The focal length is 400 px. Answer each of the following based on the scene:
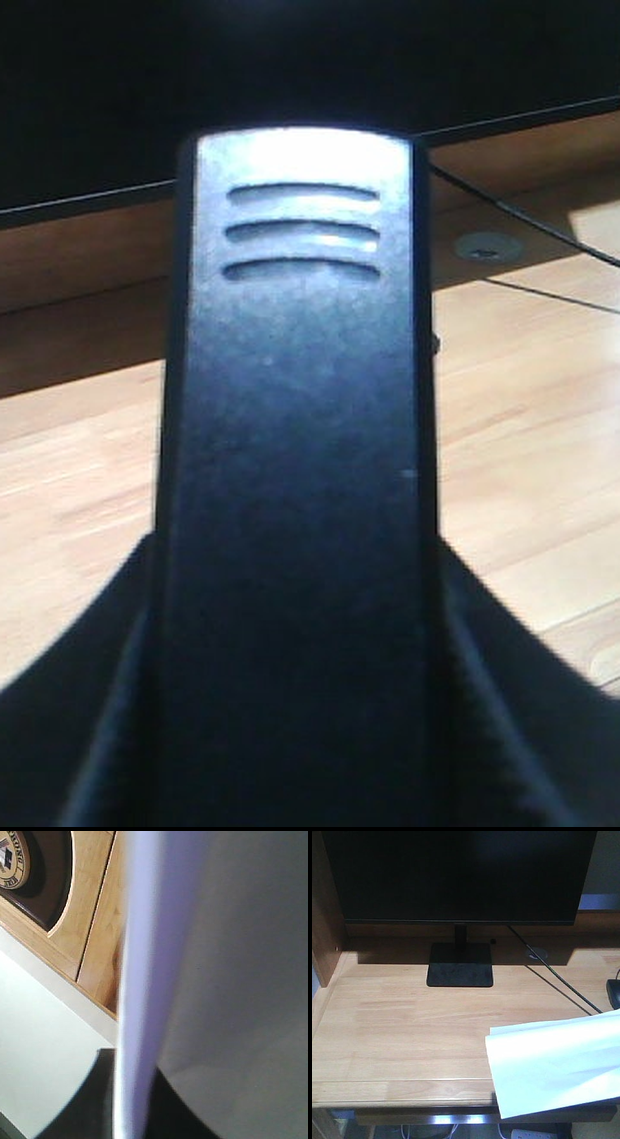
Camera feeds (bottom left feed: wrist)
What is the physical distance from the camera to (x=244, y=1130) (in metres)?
0.470

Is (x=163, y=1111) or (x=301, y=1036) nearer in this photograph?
(x=163, y=1111)

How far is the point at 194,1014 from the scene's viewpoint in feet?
1.362

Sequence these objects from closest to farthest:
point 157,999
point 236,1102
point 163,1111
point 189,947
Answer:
point 163,1111, point 157,999, point 189,947, point 236,1102

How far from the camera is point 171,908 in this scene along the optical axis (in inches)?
11.66

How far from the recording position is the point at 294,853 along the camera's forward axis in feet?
1.005

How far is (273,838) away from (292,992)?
13.0 centimetres

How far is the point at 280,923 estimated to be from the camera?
33.2 centimetres

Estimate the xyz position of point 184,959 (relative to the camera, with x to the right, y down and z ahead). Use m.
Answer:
(0.028, -0.024, 0.384)

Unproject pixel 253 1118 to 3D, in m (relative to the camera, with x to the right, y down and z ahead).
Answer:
(0.109, 0.148, 0.459)

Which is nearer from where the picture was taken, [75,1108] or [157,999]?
[75,1108]

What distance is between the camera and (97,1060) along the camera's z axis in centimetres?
10.6

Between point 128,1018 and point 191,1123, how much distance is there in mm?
26

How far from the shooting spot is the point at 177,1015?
1.380ft

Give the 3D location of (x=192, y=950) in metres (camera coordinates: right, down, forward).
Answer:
(0.035, -0.032, 0.376)

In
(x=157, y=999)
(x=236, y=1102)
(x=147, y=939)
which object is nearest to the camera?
(x=147, y=939)

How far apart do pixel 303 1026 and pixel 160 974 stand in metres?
0.148

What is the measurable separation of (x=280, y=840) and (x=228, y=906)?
6.3 centimetres

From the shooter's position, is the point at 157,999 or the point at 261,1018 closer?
the point at 157,999

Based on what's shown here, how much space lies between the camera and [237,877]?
330mm

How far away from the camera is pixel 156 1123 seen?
7.8 cm

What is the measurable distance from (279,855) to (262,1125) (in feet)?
0.958
